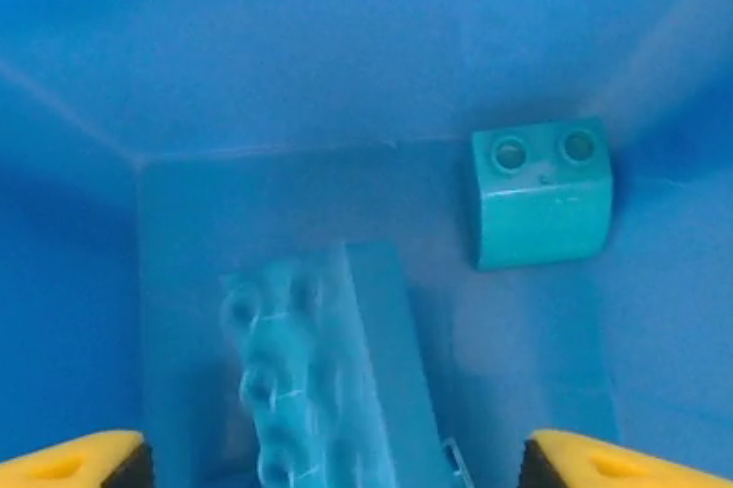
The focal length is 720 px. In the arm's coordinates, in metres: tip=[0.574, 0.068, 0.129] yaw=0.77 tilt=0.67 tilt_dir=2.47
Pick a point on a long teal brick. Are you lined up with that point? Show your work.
Long teal brick: pixel (327, 440)
Spot straight below the gripper: (364, 420)
Offset right in the image ≈ -0.007 m
Offset up in the image ≈ -0.004 m
Image right, in the arm's axes = (cos(yaw), sin(yaw)) = (cos(0.77), sin(0.77)) = (0.718, 0.696)
Image up, in the arm's axes = (-sin(yaw), cos(yaw)) = (-0.696, 0.718)
Move = offset right × image right + offset up × image up = -0.007 × (0.718, 0.696) + (-0.004) × (-0.696, 0.718) = (-0.002, -0.008) m
Goal = tip + move = (0.574, 0.068) + (-0.002, -0.008) = (0.572, 0.060) m
Length of the move = √((-0.002)² + (-0.008)²) = 0.008 m
Lined up (within 0.02 m)? 0.008 < 0.02, so yes
